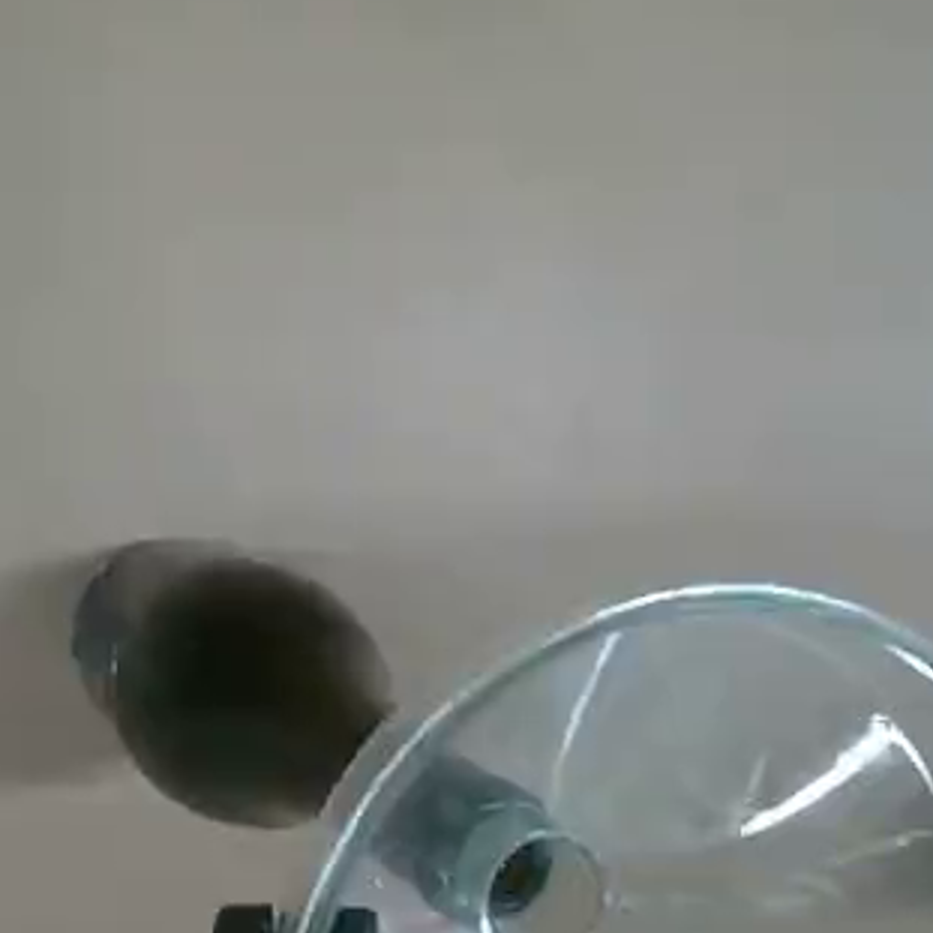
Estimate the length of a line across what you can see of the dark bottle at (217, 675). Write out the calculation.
True span: about 7.8 cm
Endpoints: (147, 775), (290, 572)
Span in the image = sqrt((290 - 147)^2 + (775 - 572)^2) = 248 px
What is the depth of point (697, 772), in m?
0.177
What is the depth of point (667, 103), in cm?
55.4
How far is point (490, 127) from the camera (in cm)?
52.2
